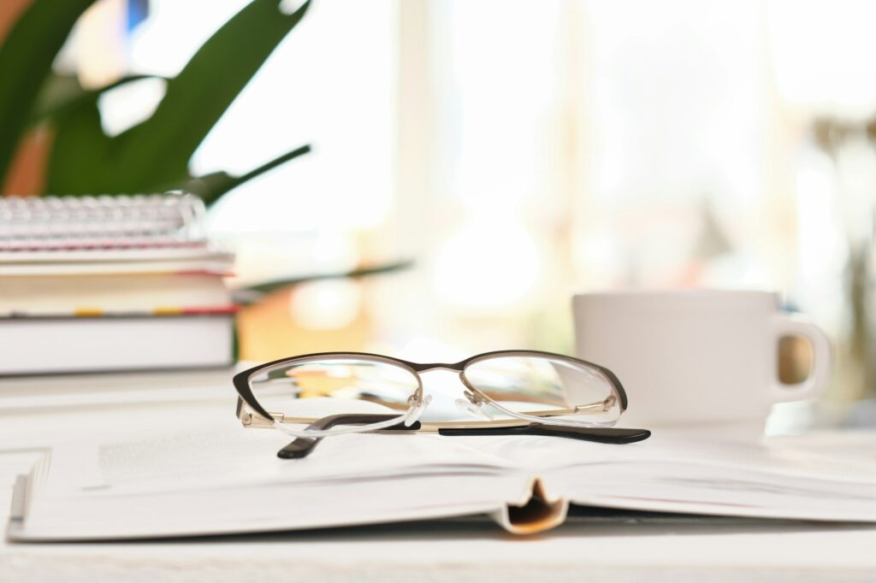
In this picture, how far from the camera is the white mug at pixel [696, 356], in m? approximately 0.526m
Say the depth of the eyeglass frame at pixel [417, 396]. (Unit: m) approximately 0.458m
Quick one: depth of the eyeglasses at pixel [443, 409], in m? approximately 0.521m
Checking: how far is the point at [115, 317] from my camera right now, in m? approximately 0.610m
